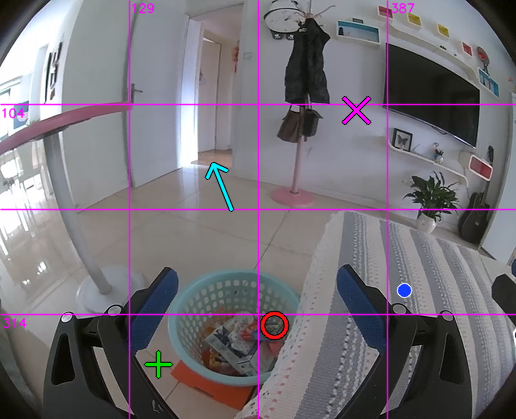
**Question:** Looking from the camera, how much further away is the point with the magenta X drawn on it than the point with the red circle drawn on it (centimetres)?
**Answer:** 94.7 cm

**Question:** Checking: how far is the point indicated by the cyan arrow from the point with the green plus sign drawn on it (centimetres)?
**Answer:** 229.9 cm

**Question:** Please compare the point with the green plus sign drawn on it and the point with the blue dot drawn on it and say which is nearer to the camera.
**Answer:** The point with the blue dot drawn on it

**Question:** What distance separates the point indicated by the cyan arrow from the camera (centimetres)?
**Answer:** 244.2 cm

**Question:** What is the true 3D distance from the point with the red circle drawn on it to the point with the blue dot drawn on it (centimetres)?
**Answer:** 29.2 cm

